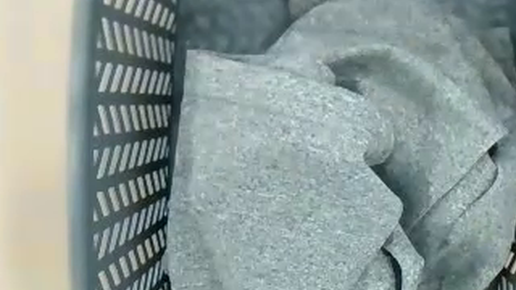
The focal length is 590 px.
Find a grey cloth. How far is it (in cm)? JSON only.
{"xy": [347, 189], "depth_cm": 23.8}
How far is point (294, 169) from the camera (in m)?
0.23
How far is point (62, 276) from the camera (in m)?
0.35
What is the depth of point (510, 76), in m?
0.32
